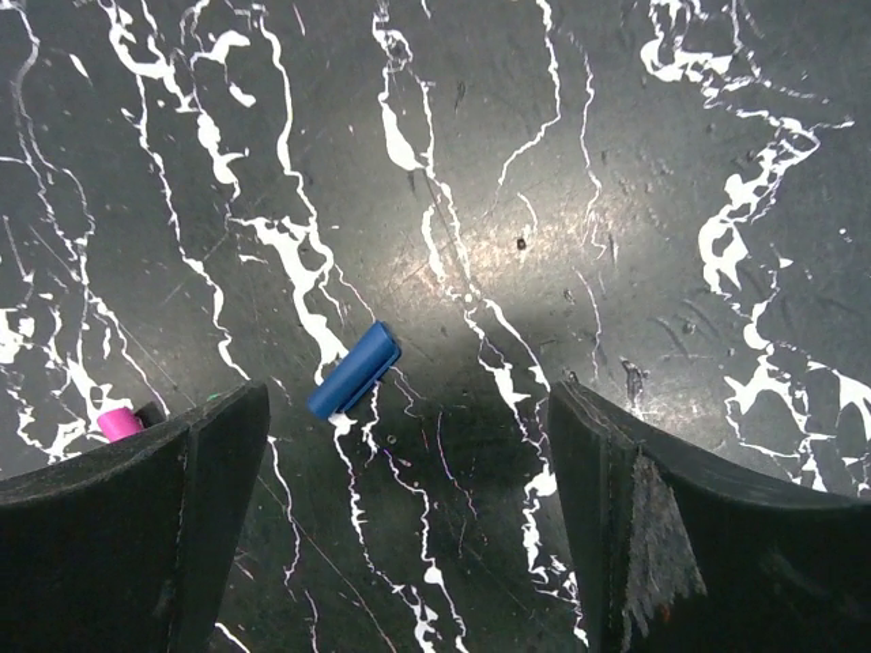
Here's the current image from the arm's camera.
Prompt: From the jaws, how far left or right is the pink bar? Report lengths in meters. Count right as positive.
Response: -0.11

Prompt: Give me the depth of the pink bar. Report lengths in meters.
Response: 0.20

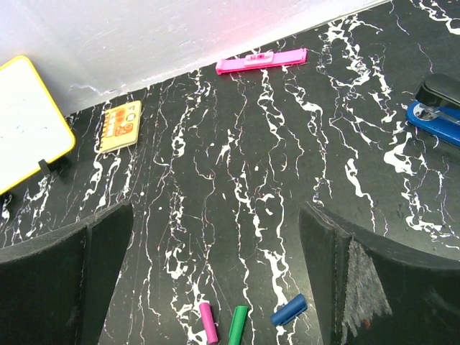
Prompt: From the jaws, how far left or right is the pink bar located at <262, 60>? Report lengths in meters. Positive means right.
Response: 0.07

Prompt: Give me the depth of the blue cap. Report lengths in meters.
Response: 0.29

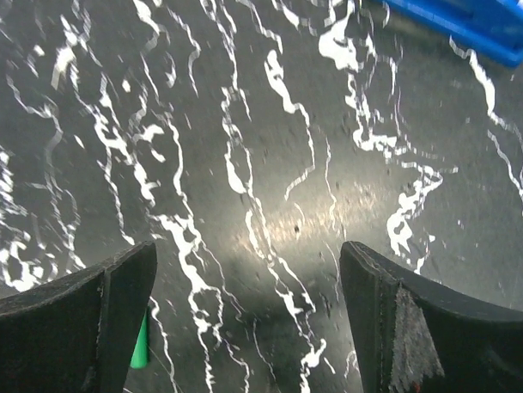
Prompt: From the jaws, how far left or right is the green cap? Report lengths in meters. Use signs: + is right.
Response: -0.08

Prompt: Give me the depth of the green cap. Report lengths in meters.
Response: 0.23

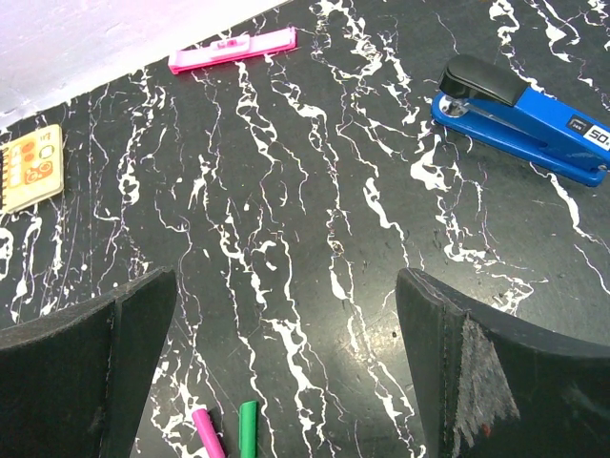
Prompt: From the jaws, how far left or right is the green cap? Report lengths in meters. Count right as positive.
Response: -0.04

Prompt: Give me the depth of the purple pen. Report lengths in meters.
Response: 0.29

